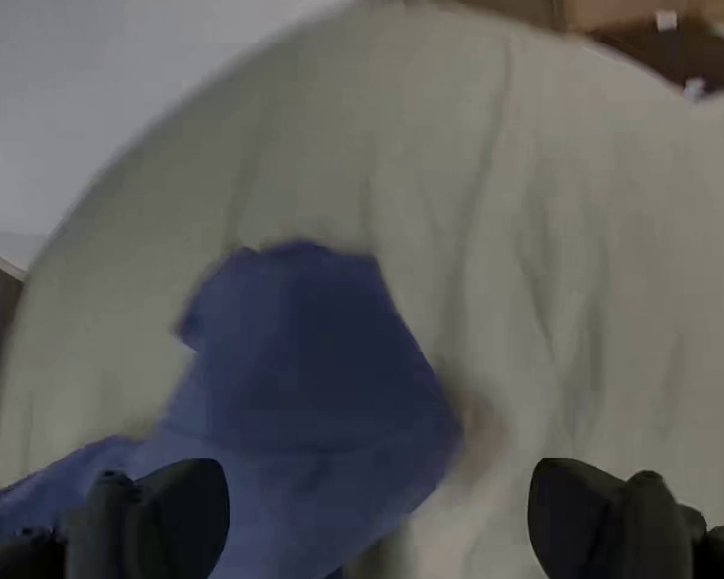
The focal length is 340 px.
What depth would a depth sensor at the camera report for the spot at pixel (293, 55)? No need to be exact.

Measured from the camera, the spot at pixel (293, 55) is 38 cm away.

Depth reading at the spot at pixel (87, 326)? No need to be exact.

The range from the camera to the spot at pixel (87, 326) is 31 cm.

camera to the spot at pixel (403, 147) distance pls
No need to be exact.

The spot at pixel (403, 147) is at a depth of 22 cm.

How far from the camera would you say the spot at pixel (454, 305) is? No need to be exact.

The spot at pixel (454, 305) appears at a camera distance of 16 cm.

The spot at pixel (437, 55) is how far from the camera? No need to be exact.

The camera is separated from the spot at pixel (437, 55) by 26 cm.

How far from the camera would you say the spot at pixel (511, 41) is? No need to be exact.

The z-distance from the camera to the spot at pixel (511, 41) is 24 cm.

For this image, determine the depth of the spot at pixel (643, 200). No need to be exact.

The distance between the lens and the spot at pixel (643, 200) is 14 cm.

